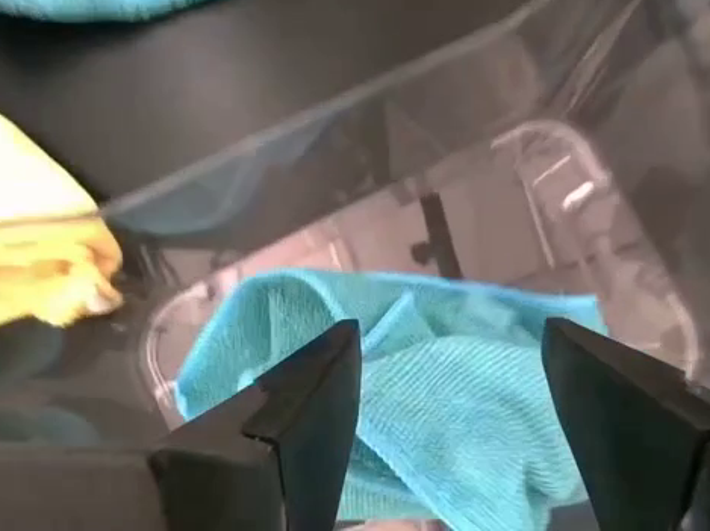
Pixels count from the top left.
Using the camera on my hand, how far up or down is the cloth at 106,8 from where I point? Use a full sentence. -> Measured in the wrist cam image, the cloth at 106,8's vertical distance from the end effector's aim line is 9.0 cm up.
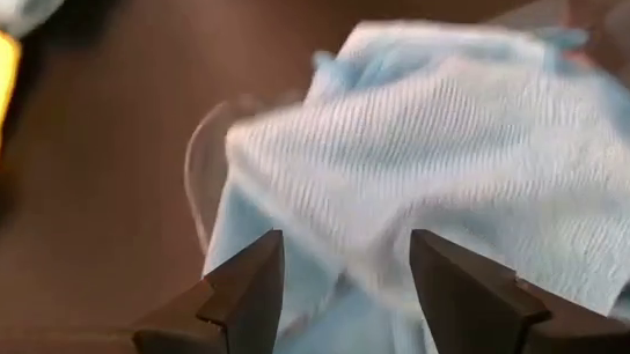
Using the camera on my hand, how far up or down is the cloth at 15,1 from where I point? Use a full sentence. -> Measured in the wrist cam image, the cloth at 15,1's vertical distance from the end effector's aim line is 8.7 cm up.
